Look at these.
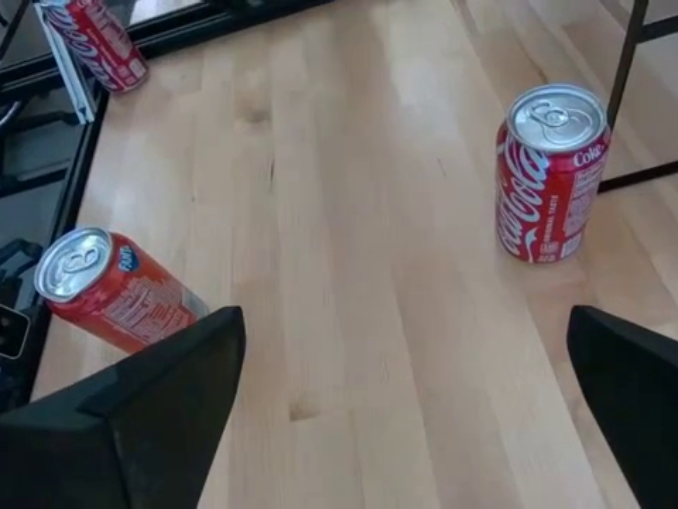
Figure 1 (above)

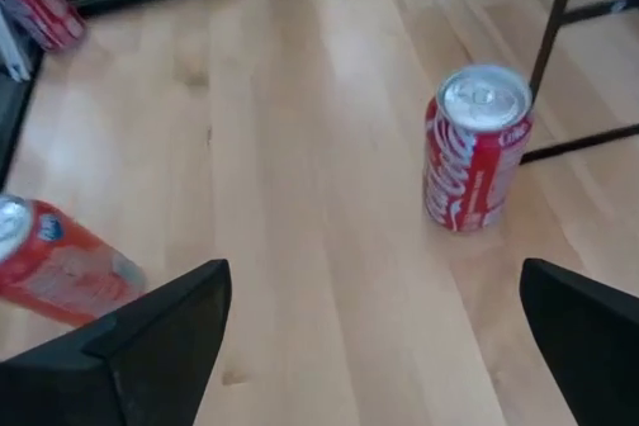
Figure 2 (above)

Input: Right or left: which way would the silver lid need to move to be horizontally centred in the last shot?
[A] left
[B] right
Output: [A] left
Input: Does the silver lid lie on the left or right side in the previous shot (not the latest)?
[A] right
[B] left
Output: [A] right
